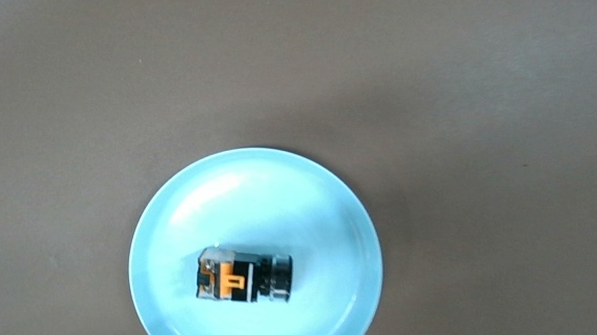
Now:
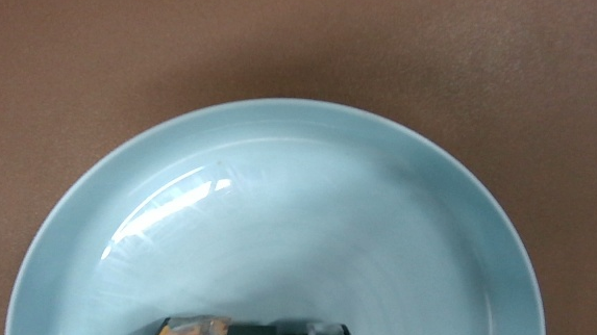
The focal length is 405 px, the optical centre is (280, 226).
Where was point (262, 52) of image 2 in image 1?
[261, 123]
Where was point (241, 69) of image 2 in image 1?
[250, 130]
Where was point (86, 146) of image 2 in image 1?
[173, 160]
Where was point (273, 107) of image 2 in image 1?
[263, 152]
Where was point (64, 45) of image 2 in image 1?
[168, 112]
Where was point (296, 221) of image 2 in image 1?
[270, 205]
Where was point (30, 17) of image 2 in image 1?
[154, 98]
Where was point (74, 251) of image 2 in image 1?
[164, 209]
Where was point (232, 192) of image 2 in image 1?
[241, 189]
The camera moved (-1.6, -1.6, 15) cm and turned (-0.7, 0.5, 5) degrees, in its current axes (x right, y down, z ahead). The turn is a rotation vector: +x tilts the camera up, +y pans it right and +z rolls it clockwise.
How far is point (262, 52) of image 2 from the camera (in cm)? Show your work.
Match in image 1: (261, 123)
Lens distortion: small
Corrected for the turn = (261, 123) rotated by (0.7, -0.5, -5) degrees = (248, 120)
Shift in y = 120 - 52 = 68 px
Pixels from centre = 120 - 226 = -106 px
Depth = (focal length × move down - pixels from centre × move ahead) / shift = (405 × (-1.6) - (-106) × 15) / 68 = (-648 - (-1590)) / 68 = 942 / 68 = 13.9 cm
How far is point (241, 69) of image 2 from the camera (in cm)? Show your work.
Match in image 1: (250, 130)
Lens distortion: small
Corrected for the turn = (250, 130) rotated by (0.7, -0.5, -5) degrees = (238, 128)
Shift in y = 128 - 69 = 59 px
Pixels from centre = 128 - 226 = -98 px
Depth = (focal length × move down - pixels from centre × move ahead) / shift = (405 × (-1.6) - (-98) × 15) / 59 = (-648 - (-1470)) / 59 = 822 / 59 = 13.9 cm
